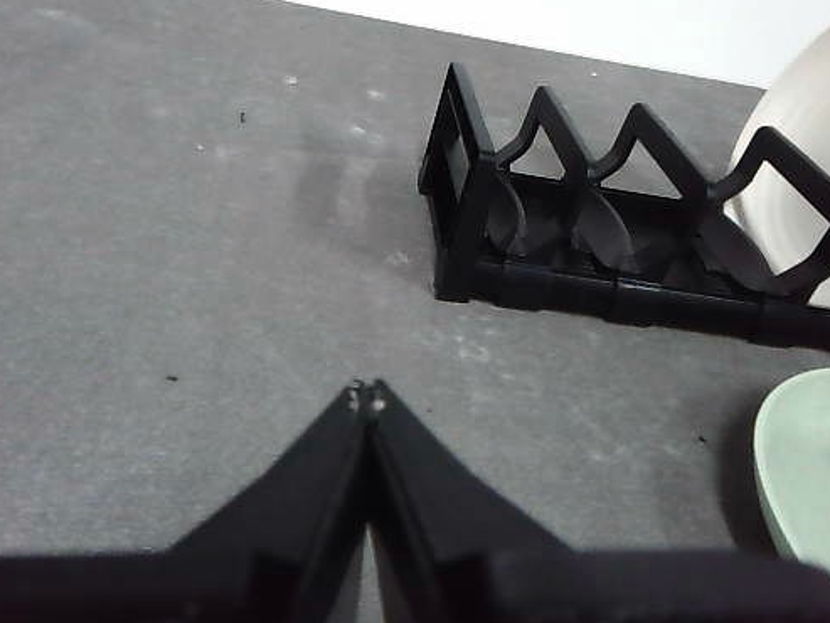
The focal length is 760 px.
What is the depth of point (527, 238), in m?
0.40
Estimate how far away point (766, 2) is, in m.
0.74
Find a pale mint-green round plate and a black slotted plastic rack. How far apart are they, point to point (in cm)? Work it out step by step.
Pale mint-green round plate: at (822, 428), depth ≈ 32.5 cm
Black slotted plastic rack: at (573, 243), depth ≈ 41.1 cm
Difference in the image plane ≈ 11.4 cm
Depth difference = 41.1 - 32.5 = 8.6 cm
Straight-line distance = √(difference in the image plane² + depth difference²) = √(11.4² + 8.6²) = 14.3 cm
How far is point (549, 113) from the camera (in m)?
0.41
